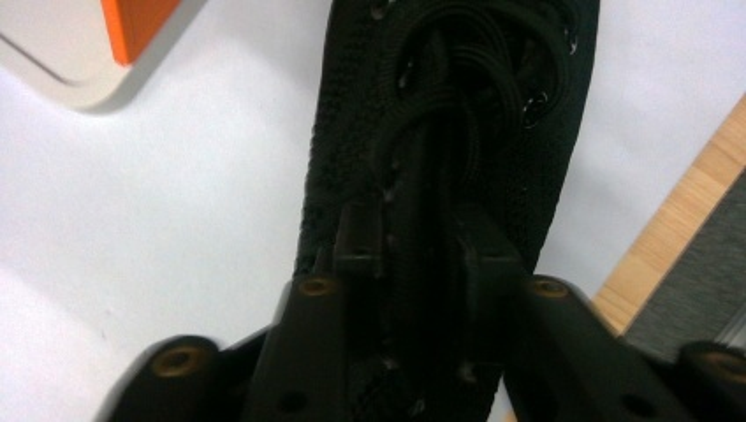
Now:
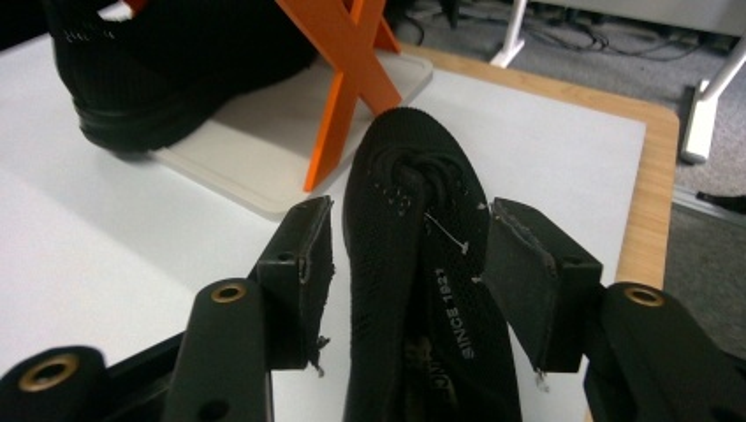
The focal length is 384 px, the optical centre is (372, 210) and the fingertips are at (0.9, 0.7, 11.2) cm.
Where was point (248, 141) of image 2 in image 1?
out of view
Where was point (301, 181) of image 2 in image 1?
[105, 42]
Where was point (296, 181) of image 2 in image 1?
[95, 42]
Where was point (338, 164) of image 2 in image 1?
[177, 7]
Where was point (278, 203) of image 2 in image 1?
[74, 84]
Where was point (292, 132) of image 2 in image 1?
out of view
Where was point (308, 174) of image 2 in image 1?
[110, 28]
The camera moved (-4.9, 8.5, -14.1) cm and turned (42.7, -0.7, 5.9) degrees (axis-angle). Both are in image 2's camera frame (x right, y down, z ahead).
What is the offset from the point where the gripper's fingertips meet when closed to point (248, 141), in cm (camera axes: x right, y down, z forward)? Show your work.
Match in image 1: out of view, so can't triangulate
Estimated depth ≈ 34.1 cm
Right of the camera = (x − centre x) × depth ÷ focal length = (248 − 372) × 34.1 ÷ 384 = -11.0 cm
Down from the camera = (y − centre y) × depth ÷ focal length = (141 − 210) × 34.1 ÷ 384 = -6.1 cm
Offset = (right, down, depth) − fingertips = (-11.0, -6.1, 34.1) − (0.9, 0.7, 11.2) = (-11.9, -6.8, 22.9) cm
Would the fingertips close on that exact spot? no
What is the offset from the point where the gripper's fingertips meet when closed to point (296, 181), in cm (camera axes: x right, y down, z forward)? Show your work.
Match in image 1: (95, 42)
Lens distortion: small
With the camera's turn undone = (95, 42) rotated by (-42.7, 0.7, -5.9) degrees = (103, 372)
Shift in x = 103 − 296 = -193 px
Pixels from centre = 103 − 372 = -269 px
Depth = (focal length × move right − pixels from centre × move ahead) ÷ shift = (384 × (-4.9) − (-269) × (-14.1)) ÷ (-193) = (-1881.6 − 3792.9) ÷ (-193) = -5674.5 ÷ (-193) = 29.4 cm
Right of the camera = (x − centre x) × depth ÷ focal length = (296 − 372) × 29.4 ÷ 384 = -5.8 cm
Down from the camera = (y − centre y) × depth ÷ focal length = (181 − 210) × 29.4 ÷ 384 = -2.2 cm
Offset = (right, down, depth) − fingertips = (-5.8, -2.2, 29.4) − (0.9, 0.7, 11.2) = (-6.7, -2.9, 18.2) cm
Would the fingertips close on that exact spot? no
